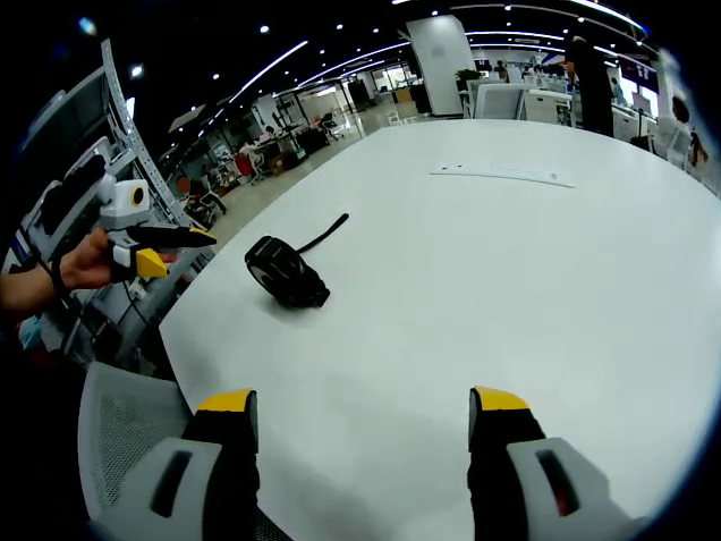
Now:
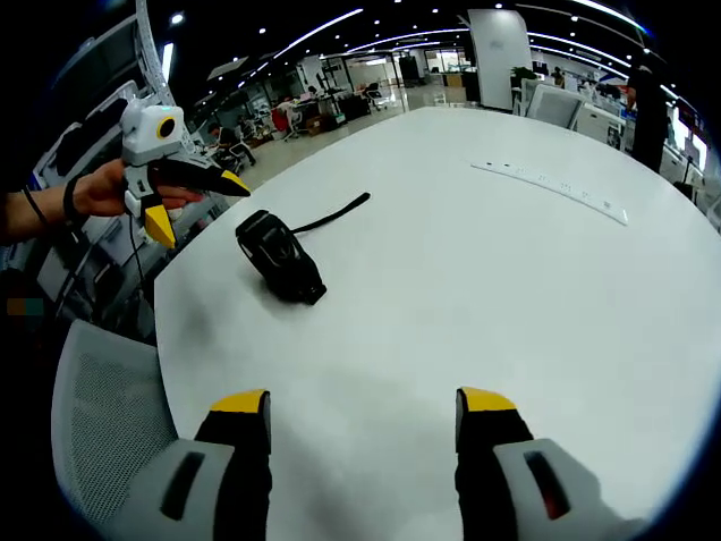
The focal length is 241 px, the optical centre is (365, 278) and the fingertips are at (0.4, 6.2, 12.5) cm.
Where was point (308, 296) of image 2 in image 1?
[317, 299]
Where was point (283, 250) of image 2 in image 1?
[292, 262]
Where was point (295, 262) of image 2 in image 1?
[300, 275]
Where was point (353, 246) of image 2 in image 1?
[342, 263]
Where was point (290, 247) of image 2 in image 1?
[297, 261]
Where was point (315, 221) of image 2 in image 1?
[305, 245]
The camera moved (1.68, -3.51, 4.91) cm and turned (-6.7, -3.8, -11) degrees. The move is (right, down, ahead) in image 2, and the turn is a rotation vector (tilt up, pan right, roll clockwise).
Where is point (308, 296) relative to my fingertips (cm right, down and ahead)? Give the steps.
Same point in image 1: (317, 299)
Lens distortion: small
With the camera's turn undone = (317, 299) rotated by (6.7, 3.8, 11) degrees = (333, 263)
Shift in y = 263 − 296 = -33 px
Pixels from centre = 263 − 278 = -15 px
Depth = (focal length × move down − pixels from centre × move ahead) / shift = (241 × (-3.51) − (-15) × 4.91) / (-33) = (-845.91 − (-73.65)) / (-33) = -772.26 / (-33) = 23.4 cm
Right of the camera = (x − centre x) × depth / focal length = (308 − 365) × 23.4 / 241 = -5.5 cm
Down from the camera = (y − centre y) × depth / focal length = (296 − 278) × 23.4 / 241 = 1.7 cm
From the fingertips = (right, down, depth) − fingertips = (-5.5, 1.7, 23.4) − (0.4, 6.2, 12.5) = (-5.9, -4.5, 10.9) cm
If I closed now, would that point be between the fingertips? no
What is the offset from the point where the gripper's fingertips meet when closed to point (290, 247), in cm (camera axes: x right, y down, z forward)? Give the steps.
Same point in image 1: (297, 261)
Lens distortion: small
With the camera's turn undone = (297, 261) rotated by (6.7, 3.8, 11) degrees = (320, 222)
Shift in x = 320 − 290 = 30 px
Pixels from centre = 320 − 365 = -45 px
Depth = (focal length × move right − pixels from centre × move ahead) / shift = (241 × 1.68 − (-45) × 4.91) / 30 = (404.88 − (-220.95)) / 30 = 625.83 / 30 = 20.9 cm
Right of the camera ≈ -6.7 cm
Down from the camera ≈ -2.8 cm
From the fingertips = (right, down, depth) − fingertips = (-6.7, -2.8, 20.9) − (0.4, 6.2, 12.5) = (-7.1, -9.0, 8.4) cm
If I closed now, would that point be between the fingertips? no
